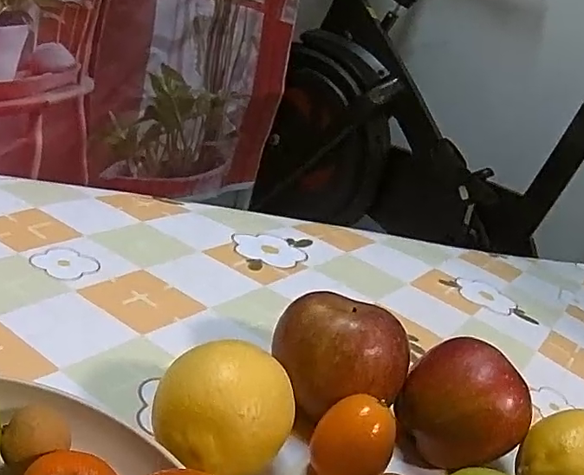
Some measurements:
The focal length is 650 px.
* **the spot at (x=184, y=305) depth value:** 0.376 m
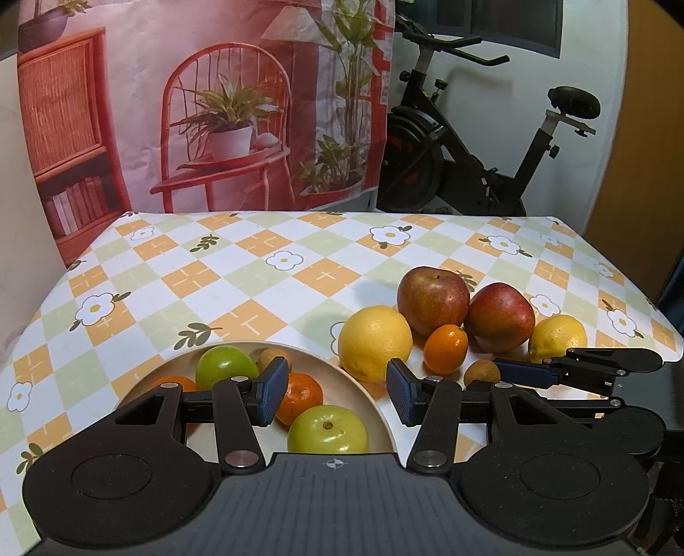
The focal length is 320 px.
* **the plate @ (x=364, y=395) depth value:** 0.207 m
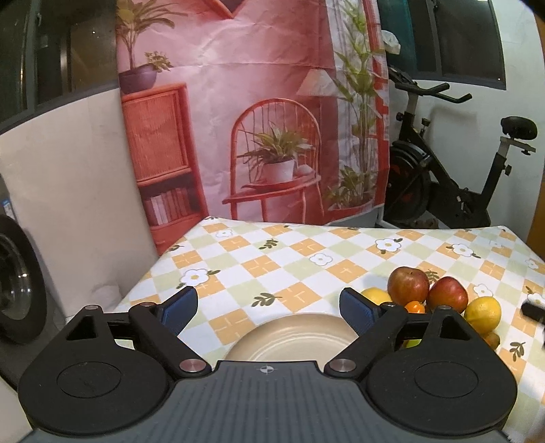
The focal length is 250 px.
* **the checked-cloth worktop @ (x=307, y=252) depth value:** 0.502 m
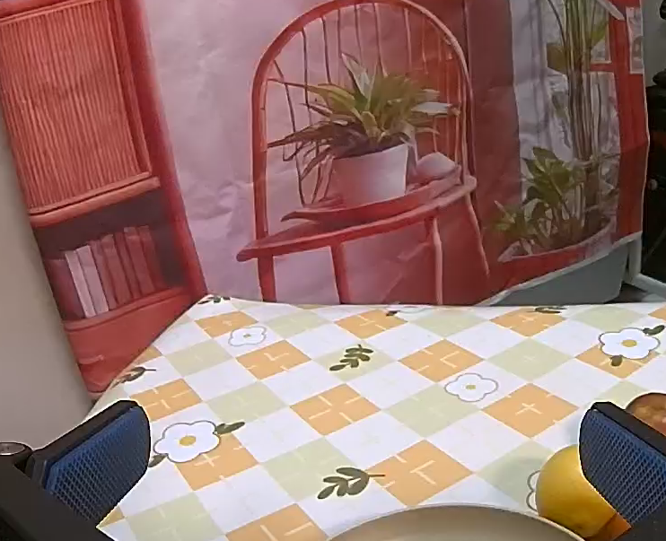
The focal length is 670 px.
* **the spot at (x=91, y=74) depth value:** 0.814 m
